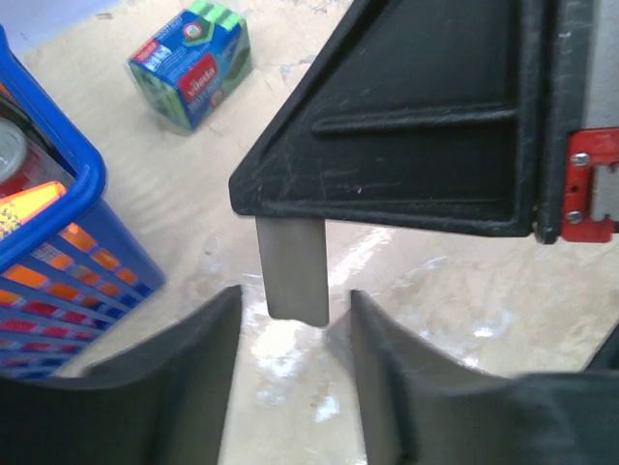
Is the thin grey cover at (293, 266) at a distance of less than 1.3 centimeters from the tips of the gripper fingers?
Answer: no
